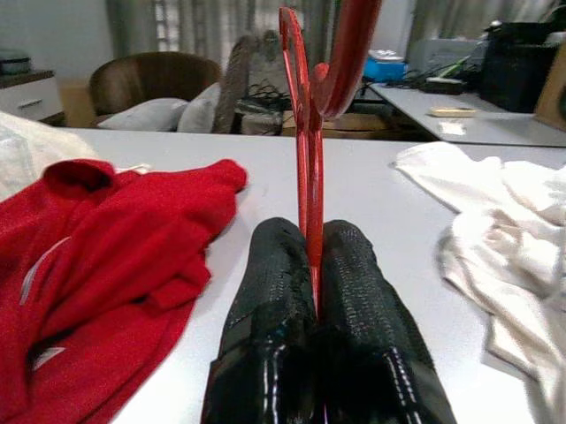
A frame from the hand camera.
I wonder if pixel (449, 188) is further away from the camera than pixel (298, 234).
[a] Yes
[b] No
Answer: [a]
What's the camera depth reading for pixel (559, 268)?
[a] 1.27 metres
[b] 2.58 metres
[c] 0.62 metres
[d] 0.31 metres
Answer: [d]
From the camera's point of view, which is nearer: pixel (21, 345) or pixel (476, 226)?
[a] pixel (476, 226)
[b] pixel (21, 345)
Answer: [b]
distance camera pixel (18, 352)
[a] 0.09 metres
[b] 0.14 metres
[c] 0.38 metres
[d] 0.23 metres
Answer: [d]
